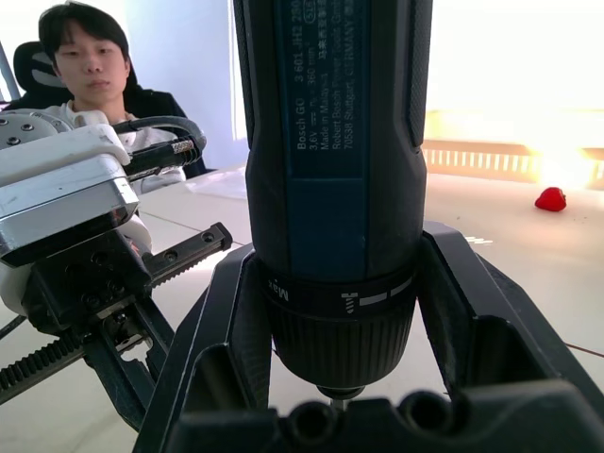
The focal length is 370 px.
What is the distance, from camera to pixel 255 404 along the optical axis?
0.066 meters

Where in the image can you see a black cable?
(168, 122)

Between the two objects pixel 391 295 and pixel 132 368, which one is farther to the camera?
pixel 132 368

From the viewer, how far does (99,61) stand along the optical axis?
0.827m

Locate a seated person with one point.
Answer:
(90, 85)

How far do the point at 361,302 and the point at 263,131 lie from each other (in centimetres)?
3.8

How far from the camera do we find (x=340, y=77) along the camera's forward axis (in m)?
0.060

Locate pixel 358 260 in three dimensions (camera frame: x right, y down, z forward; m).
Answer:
(0.011, 0.007, 0.070)

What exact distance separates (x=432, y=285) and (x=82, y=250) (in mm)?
115

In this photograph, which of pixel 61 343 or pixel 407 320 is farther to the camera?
pixel 61 343

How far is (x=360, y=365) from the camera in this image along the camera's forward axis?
0.280ft

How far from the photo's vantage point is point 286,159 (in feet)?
0.216

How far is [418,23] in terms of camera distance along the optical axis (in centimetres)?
6.0

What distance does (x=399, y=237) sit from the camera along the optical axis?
0.234 ft

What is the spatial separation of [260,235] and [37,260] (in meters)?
0.088

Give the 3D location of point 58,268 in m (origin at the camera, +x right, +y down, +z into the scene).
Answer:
(-0.082, 0.015, 0.124)

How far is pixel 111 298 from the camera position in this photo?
13.2cm

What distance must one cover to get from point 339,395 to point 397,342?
2.2 centimetres

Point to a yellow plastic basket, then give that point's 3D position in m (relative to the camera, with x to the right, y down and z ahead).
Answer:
(481, 159), at (0.248, -0.090, 0.506)

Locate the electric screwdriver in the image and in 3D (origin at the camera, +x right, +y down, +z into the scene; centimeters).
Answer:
(335, 142), at (0.6, -1.4, 6.4)
